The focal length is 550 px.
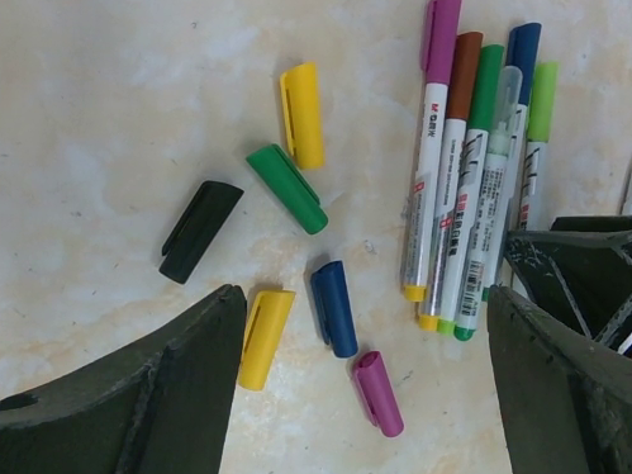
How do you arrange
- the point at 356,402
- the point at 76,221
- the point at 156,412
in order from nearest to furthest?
the point at 156,412 < the point at 76,221 < the point at 356,402

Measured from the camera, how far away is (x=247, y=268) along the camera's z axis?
0.740ft

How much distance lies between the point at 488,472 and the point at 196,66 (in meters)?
0.253

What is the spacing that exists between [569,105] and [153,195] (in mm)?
223

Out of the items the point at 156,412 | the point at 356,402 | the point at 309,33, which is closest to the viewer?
the point at 156,412

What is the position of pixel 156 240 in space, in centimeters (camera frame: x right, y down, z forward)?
(-5.9, 0.1, 21.0)

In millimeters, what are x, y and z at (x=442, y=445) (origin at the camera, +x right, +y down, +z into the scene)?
(66, 108, 279)

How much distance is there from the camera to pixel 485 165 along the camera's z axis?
25.9cm

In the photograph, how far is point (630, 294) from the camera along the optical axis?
0.200 m

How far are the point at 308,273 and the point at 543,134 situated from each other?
0.143 m

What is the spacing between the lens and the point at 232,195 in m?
0.207

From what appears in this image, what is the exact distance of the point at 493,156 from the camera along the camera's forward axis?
0.847ft

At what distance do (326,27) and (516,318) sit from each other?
15.7cm

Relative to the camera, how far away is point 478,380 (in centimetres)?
28.4

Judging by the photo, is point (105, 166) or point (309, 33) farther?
point (309, 33)

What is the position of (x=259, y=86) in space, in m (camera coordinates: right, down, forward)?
(-0.022, -0.060, 0.219)

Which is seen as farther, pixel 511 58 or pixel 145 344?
pixel 511 58

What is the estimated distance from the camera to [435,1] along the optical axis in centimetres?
24.3

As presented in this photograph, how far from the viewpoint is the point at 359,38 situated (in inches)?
9.21

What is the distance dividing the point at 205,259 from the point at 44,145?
0.223 ft

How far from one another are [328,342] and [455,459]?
10.7 centimetres

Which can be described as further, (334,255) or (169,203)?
(334,255)

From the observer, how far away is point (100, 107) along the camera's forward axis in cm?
19.7
